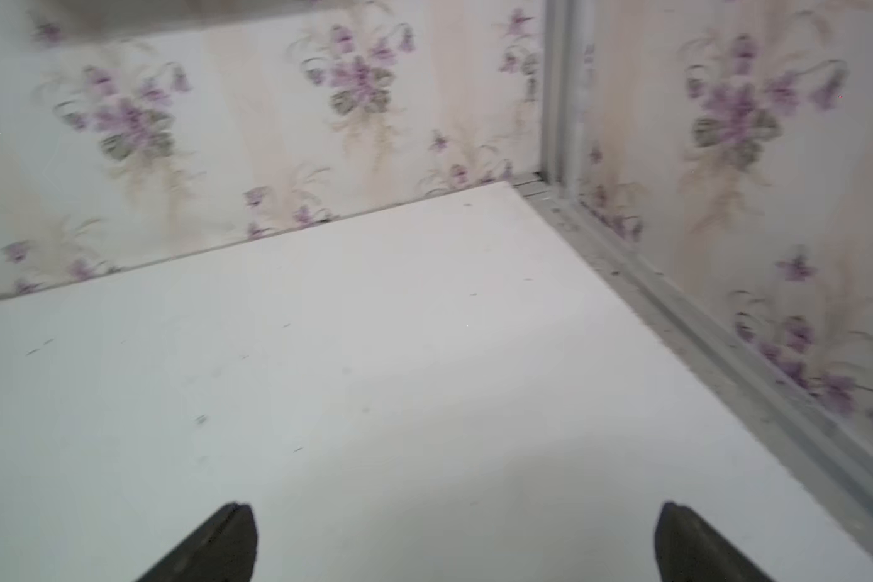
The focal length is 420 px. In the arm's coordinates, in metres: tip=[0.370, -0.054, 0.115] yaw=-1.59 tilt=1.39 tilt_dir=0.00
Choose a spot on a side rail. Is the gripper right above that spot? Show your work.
Side rail: at (709, 331)
Going straight down, the gripper lands: below the image
Offset right in the image ≈ 0.205 m
Offset up in the image ≈ 0.218 m
Image right, in the arm's axes = (cos(yaw), sin(yaw)) = (cos(-1.59), sin(-1.59)) = (-0.019, -1.000)
Image up, in the arm's axes = (-sin(yaw), cos(yaw)) = (1.000, -0.019)
Move = offset right · image right + offset up · image up = 0.205 · (-0.019, -1.000) + 0.218 · (1.000, -0.019) = (0.214, -0.209) m
New position = tip + move = (0.370, -0.054) + (0.214, -0.209) = (0.584, -0.263) m
Length of the move = √(0.214² + (-0.209)²) = 0.299 m
Lined up (within 0.02 m)? 0.299 ≥ 0.02, so no
